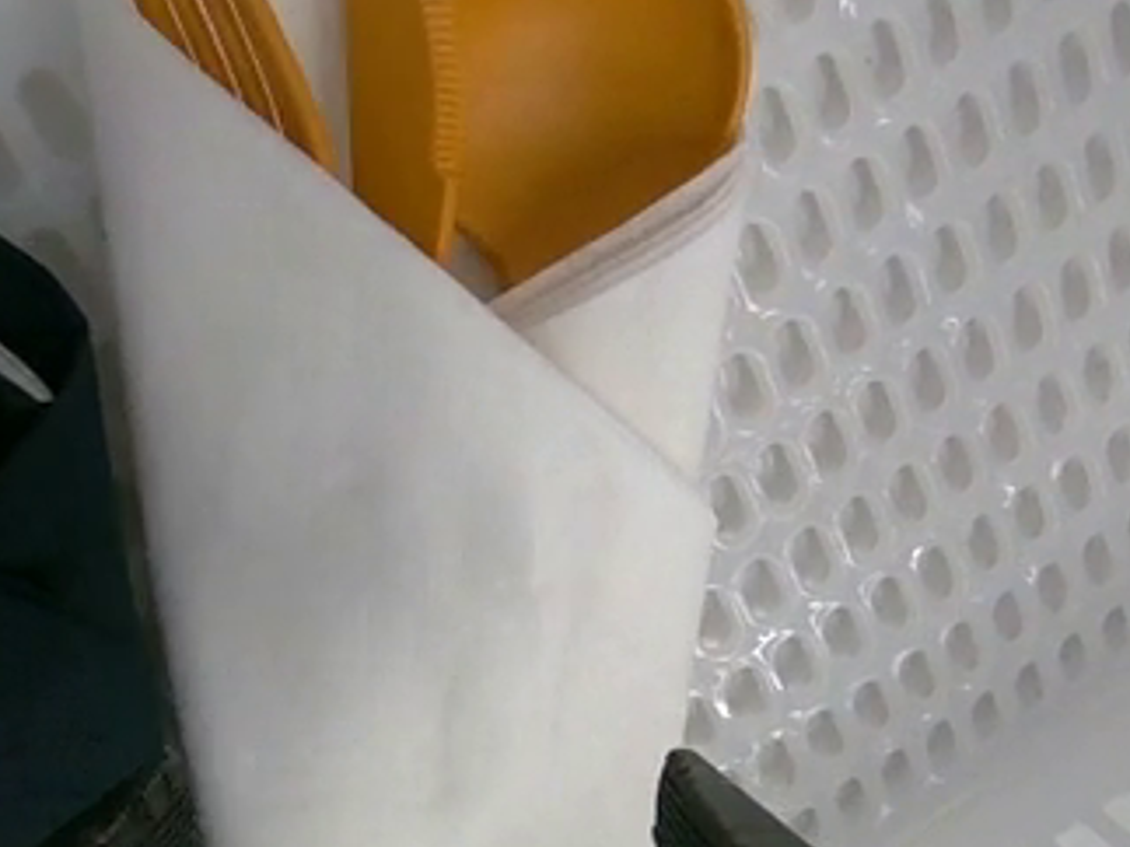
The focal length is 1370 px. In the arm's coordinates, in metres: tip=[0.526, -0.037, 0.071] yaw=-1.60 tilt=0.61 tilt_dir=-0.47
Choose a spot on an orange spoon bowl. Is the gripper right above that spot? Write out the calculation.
Orange spoon bowl: at (599, 8)
Going straight down, the gripper lands at: (352, 679)
Error right in the image ≈ 0.033 m
Error up in the image ≈ 0.081 m
Image right, in the arm's axes = (cos(yaw), sin(yaw)) = (cos(-1.60), sin(-1.60)) = (-0.029, -1.000)
Image up, in the arm's axes = (-sin(yaw), cos(yaw)) = (1.000, -0.029)
Move = error right × image right + error up × image up = 0.033 × (-0.029, -1.000) + 0.081 × (1.000, -0.029) = (0.080, -0.035) m
New position = tip + move = (0.526, -0.037) + (0.080, -0.035) = (0.606, -0.072) m
Length of the move = √(0.080² + (-0.035)²) = 0.087 m
Lined up (within 0.02 m)? 0.087 ≥ 0.02, so no
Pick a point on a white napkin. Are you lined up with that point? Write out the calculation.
White napkin: at (428, 544)
Going straight down, the gripper lands at: (352, 679)
Error right in the image ≈ 0.009 m
Error up in the image ≈ 0.018 m
Image right, in the arm's axes = (cos(yaw), sin(yaw)) = (cos(-1.60), sin(-1.60)) = (-0.029, -1.000)
Image up, in the arm's axes = (-sin(yaw), cos(yaw)) = (1.000, -0.029)
Move = error right × image right + error up × image up = 0.009 × (-0.029, -1.000) + 0.018 × (1.000, -0.029) = (0.018, -0.010) m
New position = tip + move = (0.526, -0.037) + (0.018, -0.010) = (0.544, -0.047) m
Length of the move = √(0.018² + (-0.010)²) = 0.021 m
Lined up (within 0.02 m)? 0.021 ≥ 0.02, so no
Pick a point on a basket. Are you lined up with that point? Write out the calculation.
Basket: at (1128, 456)
Going straight down, the gripper lands at: (352, 679)
Error right in the image ≈ 0.140 m
Error up in the image ≈ 0.015 m
Image right, in the arm's axes = (cos(yaw), sin(yaw)) = (cos(-1.60), sin(-1.60)) = (-0.029, -1.000)
Image up, in the arm's axes = (-sin(yaw), cos(yaw)) = (1.000, -0.029)
Move = error right × image right + error up × image up = 0.140 × (-0.029, -1.000) + 0.015 × (1.000, -0.029) = (0.011, -0.140) m
New position = tip + move = (0.526, -0.037) + (0.011, -0.140) = (0.537, -0.177) m
Length of the move = √(0.011² + (-0.140)²) = 0.140 m
Lined up (within 0.02 m)? 0.140 ≥ 0.02, so no
